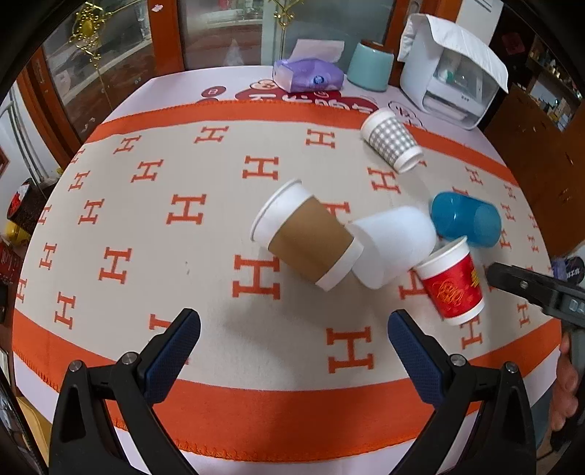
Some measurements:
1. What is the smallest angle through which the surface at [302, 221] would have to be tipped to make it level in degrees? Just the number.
25
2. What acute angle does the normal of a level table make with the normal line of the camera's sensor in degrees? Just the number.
29
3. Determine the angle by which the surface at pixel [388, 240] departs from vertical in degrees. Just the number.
79
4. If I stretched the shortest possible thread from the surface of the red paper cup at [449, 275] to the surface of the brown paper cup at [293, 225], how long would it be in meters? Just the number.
0.070
